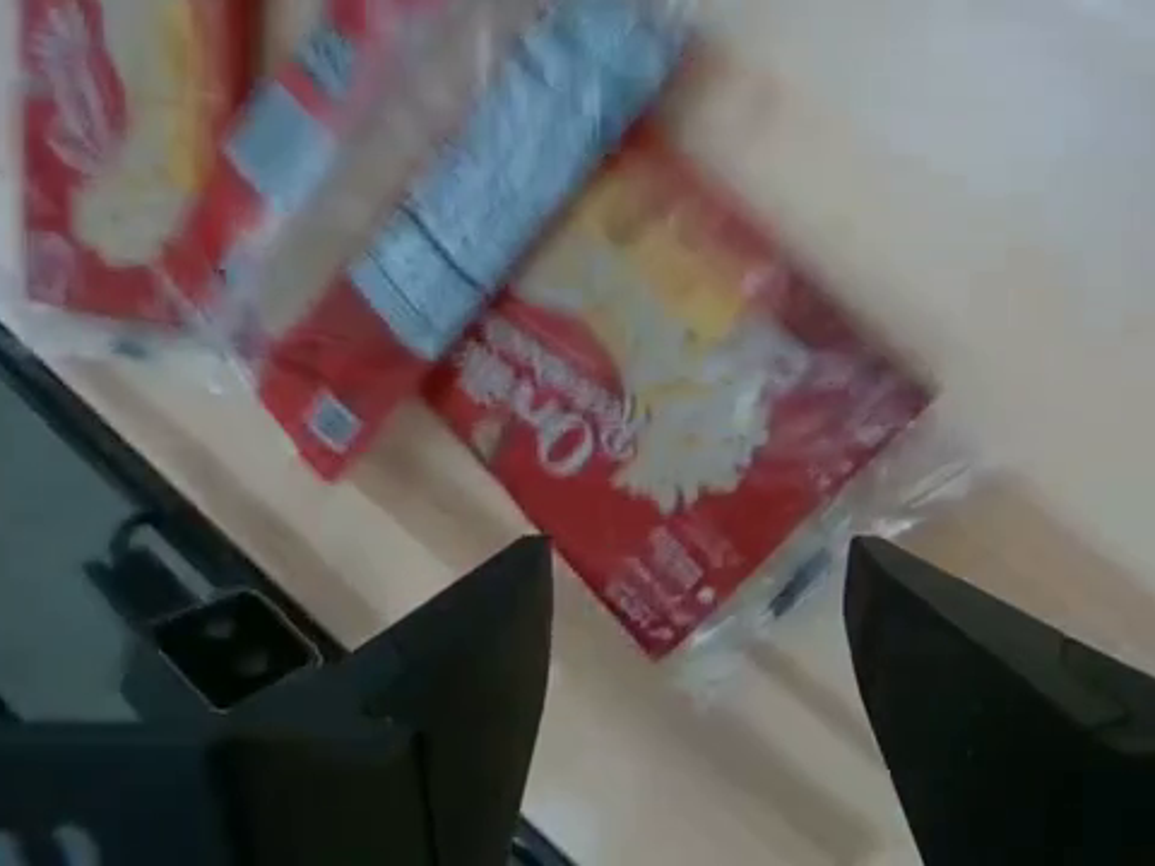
Q: how wide the red packet at (665,393) is?
A: Looks like 0.108 m.
Q: Depth to the red packet at (665,393), please.
A: It's 0.219 m away.
